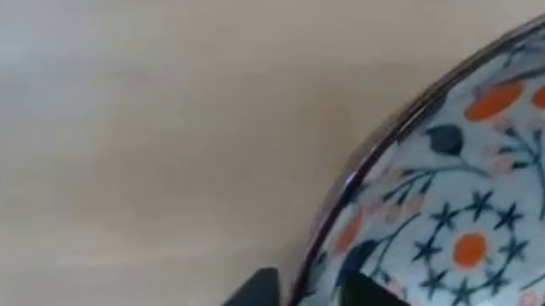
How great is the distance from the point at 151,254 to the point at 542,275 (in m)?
0.097

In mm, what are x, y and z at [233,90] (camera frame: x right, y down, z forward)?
(-9, -13, 118)

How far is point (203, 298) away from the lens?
127 mm

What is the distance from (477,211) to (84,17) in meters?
0.096

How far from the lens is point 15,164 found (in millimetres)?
113

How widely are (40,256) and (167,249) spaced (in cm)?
2.9

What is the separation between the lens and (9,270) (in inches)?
4.62

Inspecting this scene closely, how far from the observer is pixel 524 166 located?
0.119 meters

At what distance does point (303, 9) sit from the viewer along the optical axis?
11.7cm

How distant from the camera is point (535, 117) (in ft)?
0.373

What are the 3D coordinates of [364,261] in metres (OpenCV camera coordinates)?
(0.020, 0.023, 0.113)

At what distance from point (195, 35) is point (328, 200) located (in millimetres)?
49

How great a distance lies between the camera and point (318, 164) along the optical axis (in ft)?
0.412

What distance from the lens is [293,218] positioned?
0.127 meters

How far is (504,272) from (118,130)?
98 millimetres

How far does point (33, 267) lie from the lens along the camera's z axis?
0.388 feet

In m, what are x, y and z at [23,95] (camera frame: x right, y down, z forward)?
(-0.051, -0.012, 0.110)
